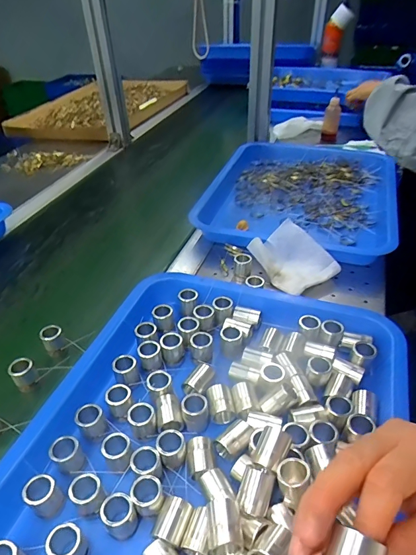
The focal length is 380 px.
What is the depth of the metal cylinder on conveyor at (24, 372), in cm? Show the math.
Opposite edges: (14, 360), (32, 387)
Physical size: about 3.4 cm
Size in pixels = sqrt((32 - 14)^2 + (387 - 360)^2) = 32 px
Depth = focal length * physical size / size in pixels = 380 * 3.4 / 32 = 40.4 cm
